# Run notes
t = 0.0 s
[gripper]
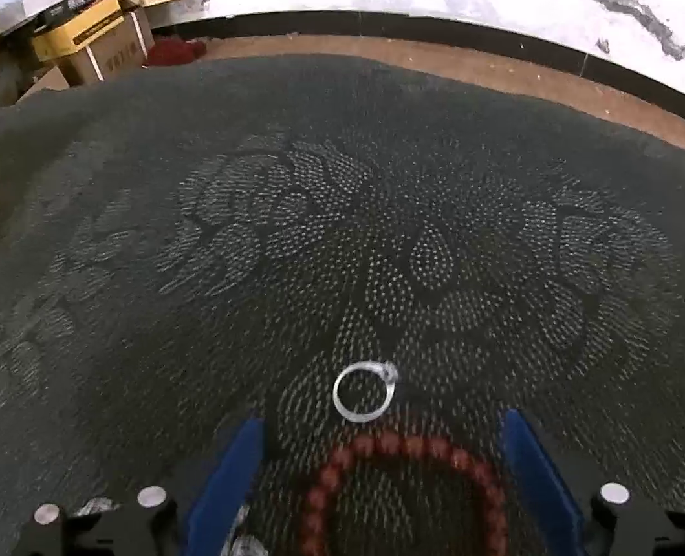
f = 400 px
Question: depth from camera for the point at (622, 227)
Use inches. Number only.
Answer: 6.3

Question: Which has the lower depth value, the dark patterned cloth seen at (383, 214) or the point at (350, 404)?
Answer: point at (350, 404)

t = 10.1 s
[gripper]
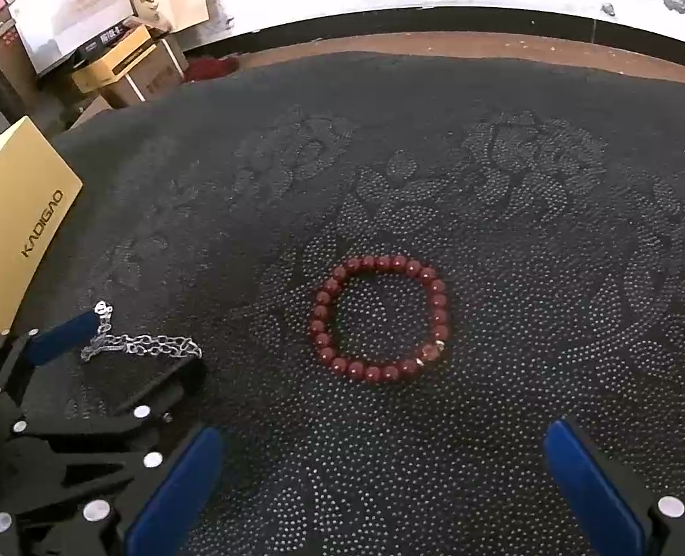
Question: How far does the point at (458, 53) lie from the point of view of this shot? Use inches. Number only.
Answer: 44.2

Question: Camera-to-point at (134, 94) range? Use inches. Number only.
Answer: 47.8

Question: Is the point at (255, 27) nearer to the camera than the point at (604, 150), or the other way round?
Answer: point at (604, 150)

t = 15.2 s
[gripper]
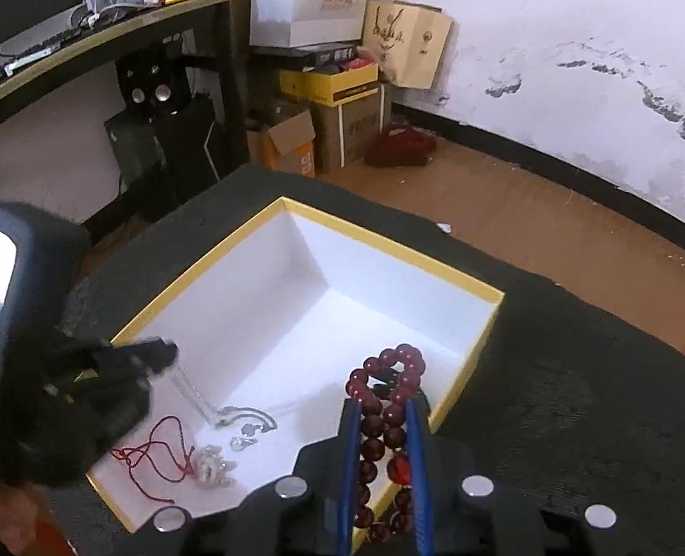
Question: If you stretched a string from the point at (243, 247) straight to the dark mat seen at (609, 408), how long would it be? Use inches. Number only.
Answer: 16.1

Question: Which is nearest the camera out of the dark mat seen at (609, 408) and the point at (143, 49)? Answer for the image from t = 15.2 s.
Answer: dark mat seen at (609, 408)

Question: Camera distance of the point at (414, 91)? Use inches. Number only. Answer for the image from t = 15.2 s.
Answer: 63.0

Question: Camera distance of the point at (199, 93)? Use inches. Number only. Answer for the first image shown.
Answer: 9.7

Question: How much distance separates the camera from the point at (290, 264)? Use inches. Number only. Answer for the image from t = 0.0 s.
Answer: 6.2

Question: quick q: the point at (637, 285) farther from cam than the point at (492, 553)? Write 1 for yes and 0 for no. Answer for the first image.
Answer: 1

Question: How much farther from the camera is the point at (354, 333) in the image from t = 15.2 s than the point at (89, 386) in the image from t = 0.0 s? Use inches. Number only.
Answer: 10.9

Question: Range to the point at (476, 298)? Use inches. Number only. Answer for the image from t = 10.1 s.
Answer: 6.8

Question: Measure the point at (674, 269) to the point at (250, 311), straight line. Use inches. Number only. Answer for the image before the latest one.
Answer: 8.8

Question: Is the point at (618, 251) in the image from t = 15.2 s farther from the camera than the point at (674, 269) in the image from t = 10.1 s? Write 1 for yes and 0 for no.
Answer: 1

